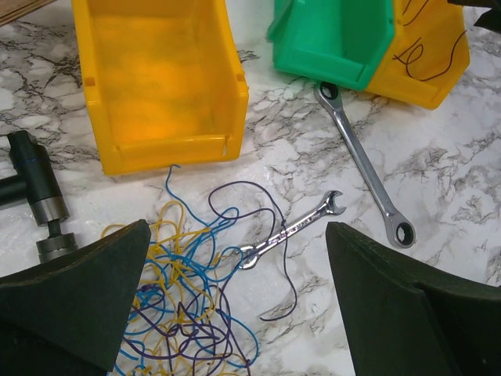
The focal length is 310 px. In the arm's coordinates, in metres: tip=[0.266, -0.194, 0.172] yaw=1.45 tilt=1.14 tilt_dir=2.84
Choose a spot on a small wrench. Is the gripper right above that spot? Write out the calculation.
Small wrench: at (253, 252)
Going straight down, the gripper lands at: (187, 247)
Offset right in the image ≈ 0.066 m
Offset up in the image ≈ -0.004 m
Image right, in the arm's axes = (cos(yaw), sin(yaw)) = (cos(1.45), sin(1.45)) = (0.121, 0.993)
Image up, in the arm's axes = (-sin(yaw), cos(yaw)) = (-0.993, 0.121)
Move = offset right × image right + offset up × image up = 0.066 × (0.121, 0.993) + (-0.004) × (-0.993, 0.121) = (0.012, 0.065) m
Goal = tip + move = (0.266, -0.194) + (0.012, 0.065) = (0.278, -0.129) m
Distance to move = √(0.012² + 0.065²) = 0.066 m
Lined up (within 0.02 m)? 0.066 ≥ 0.02, so no
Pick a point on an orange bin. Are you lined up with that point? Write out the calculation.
Orange bin: at (427, 58)
Going straight down, the gripper lands at: (187, 247)
Offset right in the image ≈ 0.311 m
Offset up in the image ≈ 0.260 m
Image right, in the arm's axes = (cos(yaw), sin(yaw)) = (cos(1.45), sin(1.45)) = (0.121, 0.993)
Image up, in the arm's axes = (-sin(yaw), cos(yaw)) = (-0.993, 0.121)
Move = offset right × image right + offset up × image up = 0.311 × (0.121, 0.993) + 0.260 × (-0.993, 0.121) = (-0.221, 0.340) m
Goal = tip + move = (0.266, -0.194) + (-0.221, 0.340) = (0.045, 0.146) m
Distance to move = √((-0.221)² + 0.340²) = 0.406 m
Lined up (within 0.02 m)? 0.406 ≥ 0.02, so no
